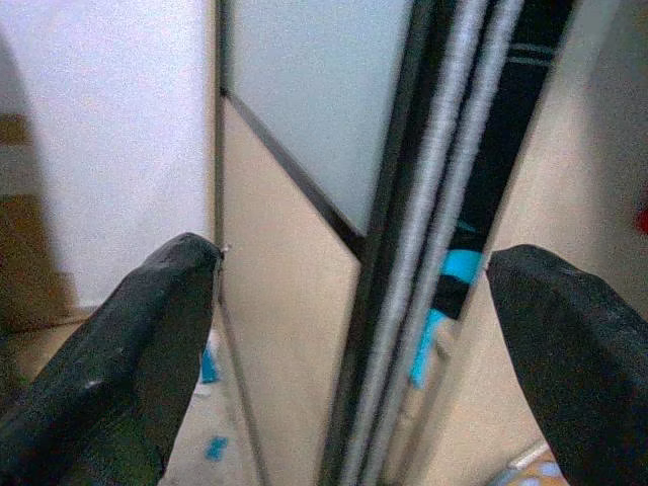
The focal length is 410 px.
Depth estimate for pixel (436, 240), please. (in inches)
About 11.0 in from the camera.

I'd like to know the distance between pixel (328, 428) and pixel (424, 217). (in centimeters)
Roughly 24.3 cm in a straight line.

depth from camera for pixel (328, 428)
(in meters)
0.393 m, roughly.

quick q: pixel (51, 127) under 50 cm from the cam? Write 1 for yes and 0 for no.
0

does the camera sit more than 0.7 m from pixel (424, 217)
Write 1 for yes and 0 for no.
0

